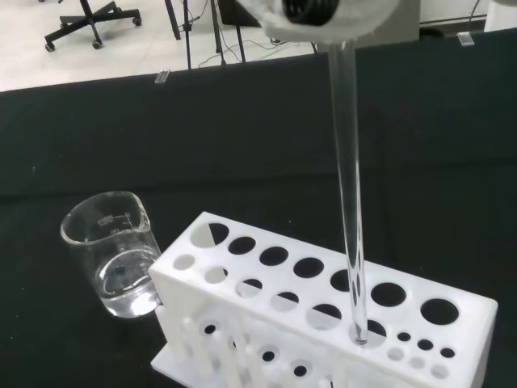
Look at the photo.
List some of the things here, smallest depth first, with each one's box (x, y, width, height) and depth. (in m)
- white test tube rack: [149, 213, 349, 175]; 0.327 m
- clear glass beaker: [61, 192, 100, 126]; 0.426 m
- black office chair: [45, 0, 96, 53]; 3.507 m

